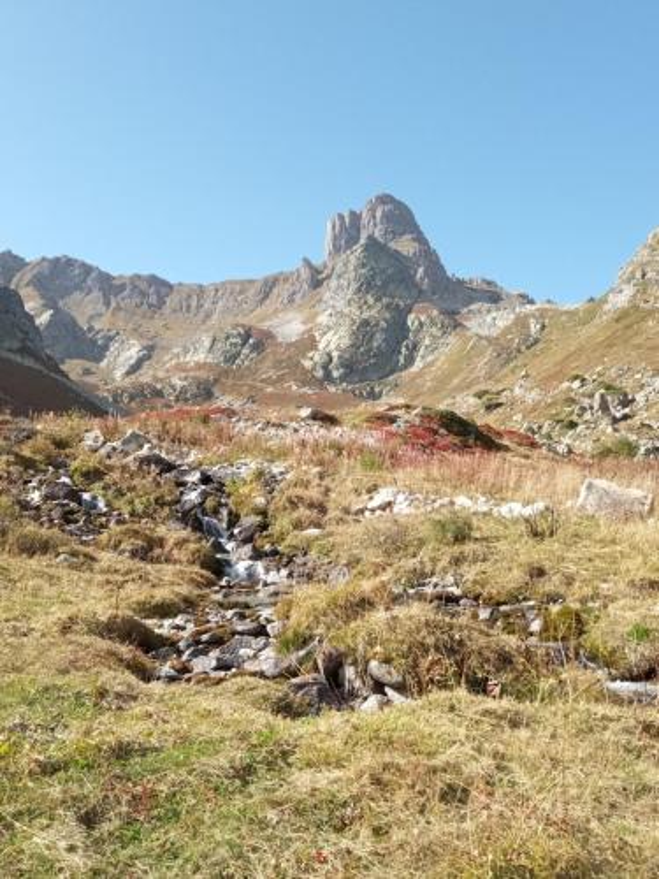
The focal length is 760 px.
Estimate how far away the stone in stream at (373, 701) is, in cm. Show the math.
Opposite edges: (358, 708), (387, 698)
Real span: about 30.4 cm
Span in the image = sqrt((387 - 358)^2 + (708 - 698)^2) = 31 px
Depth = focal length * real span / span in the image = 760 * 30.4 / 31 = 745.3 cm
